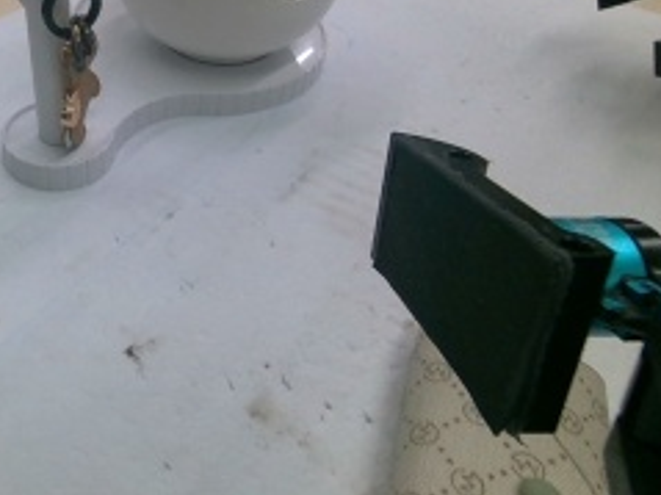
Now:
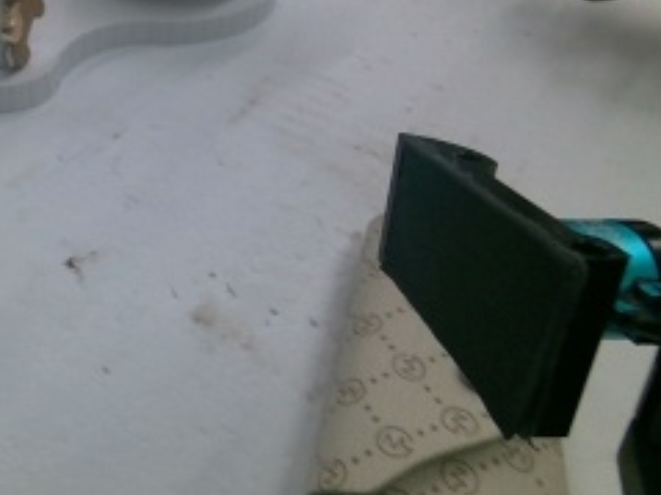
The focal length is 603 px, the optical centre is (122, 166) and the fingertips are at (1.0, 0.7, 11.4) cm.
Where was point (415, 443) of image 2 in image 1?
out of view
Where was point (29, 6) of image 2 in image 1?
[86, 90]
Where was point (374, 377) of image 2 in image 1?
[432, 492]
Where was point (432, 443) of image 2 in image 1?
out of view
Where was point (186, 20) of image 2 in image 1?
[236, 92]
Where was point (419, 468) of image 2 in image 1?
out of view
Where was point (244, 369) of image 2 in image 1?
[301, 468]
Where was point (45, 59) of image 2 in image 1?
[101, 137]
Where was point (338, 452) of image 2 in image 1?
out of view
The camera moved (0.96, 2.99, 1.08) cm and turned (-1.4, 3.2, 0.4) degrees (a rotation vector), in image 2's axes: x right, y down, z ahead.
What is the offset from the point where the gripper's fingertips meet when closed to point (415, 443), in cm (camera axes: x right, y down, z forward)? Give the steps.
Same point in image 1: out of view, so can't triangulate
Depth ≈ 15.0 cm
Right of the camera ≈ 7.4 cm
Down from the camera ≈ 7.0 cm
Offset = (right, down, depth) - fingertips = (7.4, 7.0, 15.0) - (1.0, 0.7, 11.4) = (6.4, 6.3, 3.6) cm
Is that point where the fingertips would close? no
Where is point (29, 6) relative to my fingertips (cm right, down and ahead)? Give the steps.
Same point in image 1: (86, 90)
Lens distortion: small
Corrected for the turn = (86, 90) rotated by (1.4, -3.2, -0.4) degrees = (51, 75)
Parallax in y = 75 - 6 = 69 px
Pixels from centre = 75 - 166 = -91 px
Depth = (focal length · move down - pixels from centre · move ahead) / parallax = (603 · 2.99 - (-91) · 1.08) / 69 = (1802.97 - (-98.28)) / 69 = 1901.25 / 69 = 27.6 cm
Right of the camera = (x - centre x) · depth / focal length = (29 - 122) · 27.6 / 603 = -4.3 cm
Down from the camera = (y - centre y) · depth / focal length = (6 - 166) · 27.6 / 603 = -7.3 cm
Offset = (right, down, depth) - fingertips = (-4.3, -7.3, 27.6) - (1.0, 0.7, 11.4) = (-5.3, -8.0, 16.2) cm
Is that point where the fingertips would close? no
